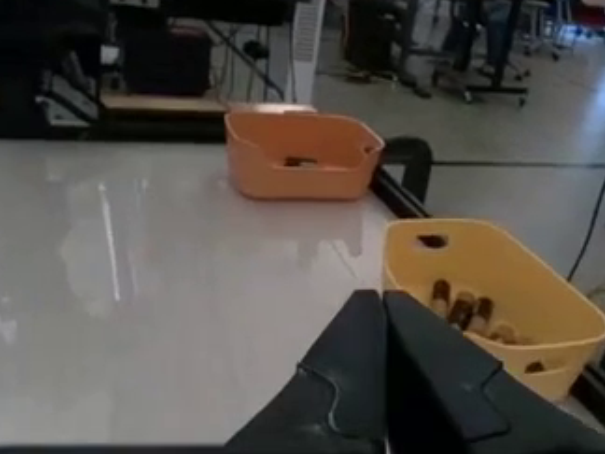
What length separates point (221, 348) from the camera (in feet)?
1.28

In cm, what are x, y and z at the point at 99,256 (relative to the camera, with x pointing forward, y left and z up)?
(46.7, 15.5, -2.3)

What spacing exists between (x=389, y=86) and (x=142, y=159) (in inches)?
161.20

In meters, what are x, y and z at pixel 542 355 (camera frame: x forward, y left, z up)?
(0.339, -0.136, -0.073)

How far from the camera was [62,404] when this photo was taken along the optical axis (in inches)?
13.01

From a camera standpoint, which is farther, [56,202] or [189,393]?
[56,202]

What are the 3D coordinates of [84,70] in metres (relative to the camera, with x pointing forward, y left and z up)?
(0.719, 0.258, 0.186)

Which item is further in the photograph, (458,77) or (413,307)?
(458,77)

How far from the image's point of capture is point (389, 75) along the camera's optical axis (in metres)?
4.81

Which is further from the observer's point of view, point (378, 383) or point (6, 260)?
point (6, 260)

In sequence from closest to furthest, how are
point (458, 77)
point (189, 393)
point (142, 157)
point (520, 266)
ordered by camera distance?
1. point (189, 393)
2. point (520, 266)
3. point (142, 157)
4. point (458, 77)

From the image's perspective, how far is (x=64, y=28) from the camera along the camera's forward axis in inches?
17.77

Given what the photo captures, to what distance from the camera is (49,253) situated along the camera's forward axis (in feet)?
1.52

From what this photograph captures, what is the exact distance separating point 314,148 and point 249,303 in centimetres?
28.0

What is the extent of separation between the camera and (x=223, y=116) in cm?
77.6

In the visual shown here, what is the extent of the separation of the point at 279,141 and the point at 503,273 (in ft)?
1.00

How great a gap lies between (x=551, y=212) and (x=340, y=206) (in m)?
2.46

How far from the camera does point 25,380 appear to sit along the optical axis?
0.34 meters

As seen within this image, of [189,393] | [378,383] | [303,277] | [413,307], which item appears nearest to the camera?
[378,383]

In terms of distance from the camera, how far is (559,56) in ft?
18.53

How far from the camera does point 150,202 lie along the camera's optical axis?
22.02 inches

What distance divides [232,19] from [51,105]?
1.588 feet

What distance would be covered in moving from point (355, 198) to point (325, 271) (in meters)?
0.15
